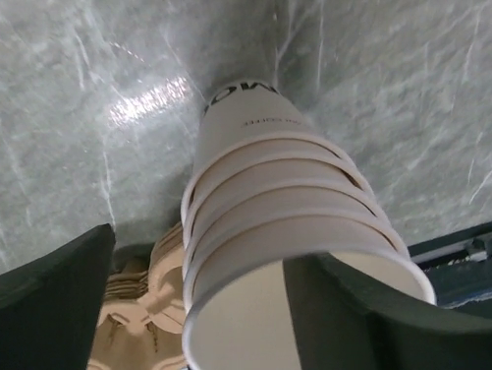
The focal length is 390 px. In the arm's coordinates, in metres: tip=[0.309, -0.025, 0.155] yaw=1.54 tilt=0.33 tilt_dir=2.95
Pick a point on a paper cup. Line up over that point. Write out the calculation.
Paper cup: pixel (238, 334)
Where the gripper would land: (196, 235)
Error right in the picture ~ 0.018 m
Error up in the picture ~ -0.048 m
Picture right, in the arm's axes = (cos(yaw), sin(yaw)) = (cos(1.54), sin(1.54)) = (0.031, 1.000)
Picture up, in the arm's axes = (-sin(yaw), cos(yaw)) = (-1.000, 0.031)
Move = error right * picture right + error up * picture up = 0.018 * (0.031, 1.000) + (-0.048) * (-1.000, 0.031) = (0.049, 0.017) m
Target = tip + move = (0.309, -0.025) + (0.049, 0.017) = (0.358, -0.008) m
Length of the move = sqrt(0.049**2 + 0.017**2) = 0.052 m
Lined up already (within 0.02 m)? 0.052 >= 0.02, so no
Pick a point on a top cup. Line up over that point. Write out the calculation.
Top cup: pixel (248, 112)
Where the gripper would land: (196, 235)
Error right in the picture ~ 0.028 m
Error up in the picture ~ 0.022 m
Picture right, in the arm's axes = (cos(yaw), sin(yaw)) = (cos(1.54), sin(1.54)) = (0.031, 1.000)
Picture up, in the arm's axes = (-sin(yaw), cos(yaw)) = (-1.000, 0.031)
Move = error right * picture right + error up * picture up = 0.028 * (0.031, 1.000) + 0.022 * (-1.000, 0.031) = (-0.021, 0.029) m
Target = tip + move = (0.309, -0.025) + (-0.021, 0.029) = (0.288, 0.004) m
Length of the move = sqrt((-0.021)**2 + 0.029**2) = 0.036 m
Lined up already (within 0.02 m)? 0.036 >= 0.02, so no
